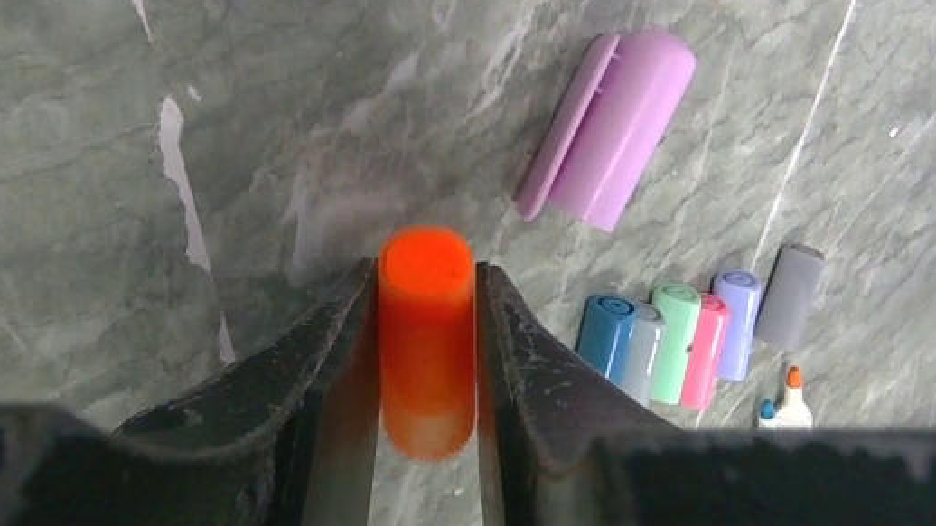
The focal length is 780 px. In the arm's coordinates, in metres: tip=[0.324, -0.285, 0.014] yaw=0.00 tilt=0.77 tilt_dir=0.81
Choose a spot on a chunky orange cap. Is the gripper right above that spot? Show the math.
Chunky orange cap: pixel (425, 362)
Going straight down, the gripper lands at: (409, 259)
Offset right in the image ~ -0.011 m, ignoring height (the point only appears right of the landing spot because of the viewpoint)
Offset up in the image ~ -0.006 m
Image right, in the arm's axes = (cos(yaw), sin(yaw)) = (cos(0.00), sin(0.00)) = (1.000, 0.000)
Image up, in the arm's axes = (-sin(yaw), cos(yaw)) = (0.000, 1.000)
Move = offset right * image right + offset up * image up = -0.011 * (1.000, 0.000) + (-0.006) * (0.000, 1.000) = (-0.011, -0.006) m
Goal = tip + move = (0.324, -0.285) + (-0.011, -0.006) = (0.313, -0.291) m
Length of the move = sqrt((-0.011)**2 + (-0.006)**2) = 0.013 m
Lined up (within 0.02 m)? 0.013 < 0.02, so yes
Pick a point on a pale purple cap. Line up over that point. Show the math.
Pale purple cap: pixel (609, 125)
Going straight down, the gripper lands at: (409, 259)
Offset right in the image ~ 0.034 m
Offset up in the image ~ 0.027 m
Image right, in the arm's axes = (cos(yaw), sin(yaw)) = (cos(0.00), sin(0.00)) = (1.000, 0.000)
Image up, in the arm's axes = (-sin(yaw), cos(yaw)) = (0.000, 1.000)
Move = offset right * image right + offset up * image up = 0.034 * (1.000, 0.000) + 0.027 * (0.000, 1.000) = (0.034, 0.027) m
Goal = tip + move = (0.324, -0.285) + (0.034, 0.027) = (0.358, -0.258) m
Length of the move = sqrt(0.034**2 + 0.027**2) = 0.043 m
Already lined up (within 0.02 m)? 0.043 >= 0.02, so no
